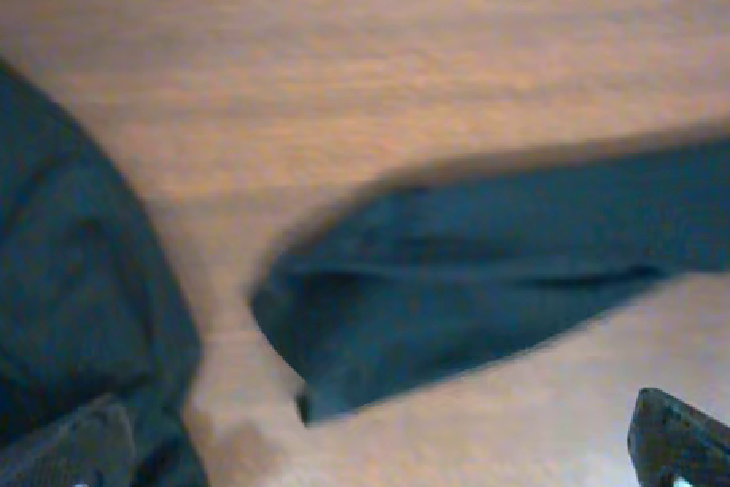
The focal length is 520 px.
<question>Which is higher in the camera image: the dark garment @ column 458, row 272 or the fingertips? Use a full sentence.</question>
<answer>In the camera image, the dark garment @ column 458, row 272 appears higher than the fingertips.</answer>
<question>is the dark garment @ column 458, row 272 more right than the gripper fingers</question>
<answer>yes</answer>
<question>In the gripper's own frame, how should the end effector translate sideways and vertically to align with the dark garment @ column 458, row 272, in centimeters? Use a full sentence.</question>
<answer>In gripper coordinates, pointing the fingers straight at the dark garment @ column 458, row 272 calls for a shift of 3.8 centimeters to the right and 6.1 centimeters down.</answer>
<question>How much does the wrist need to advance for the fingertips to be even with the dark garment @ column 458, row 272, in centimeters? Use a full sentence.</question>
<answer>Moving straight along its axis, the tool tip reaches the level of the dark garment @ column 458, row 272 after 15.9 centimeters.</answer>
